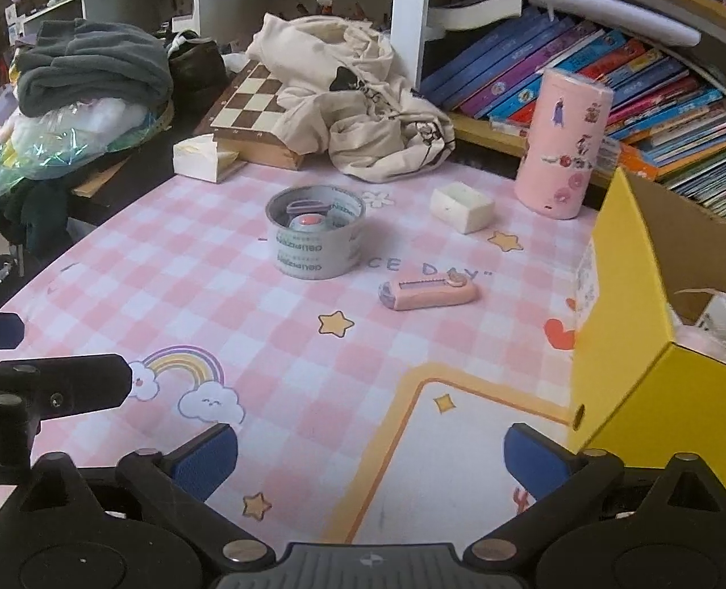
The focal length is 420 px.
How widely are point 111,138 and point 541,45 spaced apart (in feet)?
1.85

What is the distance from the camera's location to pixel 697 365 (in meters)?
0.14

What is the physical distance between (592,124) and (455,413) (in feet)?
1.09

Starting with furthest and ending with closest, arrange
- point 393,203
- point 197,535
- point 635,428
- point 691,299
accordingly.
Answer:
1. point 393,203
2. point 691,299
3. point 635,428
4. point 197,535

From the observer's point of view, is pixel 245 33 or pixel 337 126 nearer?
pixel 337 126

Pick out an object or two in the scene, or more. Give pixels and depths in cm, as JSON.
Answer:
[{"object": "yellow box", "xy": [684, 403], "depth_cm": 15.5}, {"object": "pink cylinder", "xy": [562, 142], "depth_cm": 39.1}, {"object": "pink oblong gadget", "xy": [429, 291], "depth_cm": 31.5}, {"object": "white block", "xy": [463, 207], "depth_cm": 38.9}]

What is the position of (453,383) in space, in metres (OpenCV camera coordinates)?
(0.059, 0.058, 0.270)

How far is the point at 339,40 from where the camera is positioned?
49.1 centimetres

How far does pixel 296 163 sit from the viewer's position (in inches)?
18.81

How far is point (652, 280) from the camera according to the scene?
18.0 cm

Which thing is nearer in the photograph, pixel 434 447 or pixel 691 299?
pixel 434 447

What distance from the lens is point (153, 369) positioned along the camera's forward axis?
0.26 meters

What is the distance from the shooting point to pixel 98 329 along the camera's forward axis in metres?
0.29

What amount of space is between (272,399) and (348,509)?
0.08 m

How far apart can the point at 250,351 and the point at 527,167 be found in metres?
0.36

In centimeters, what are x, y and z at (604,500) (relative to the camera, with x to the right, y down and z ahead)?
(4.8, 4.0, 6.7)

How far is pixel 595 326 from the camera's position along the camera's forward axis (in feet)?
0.86

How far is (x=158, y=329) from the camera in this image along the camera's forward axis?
289mm
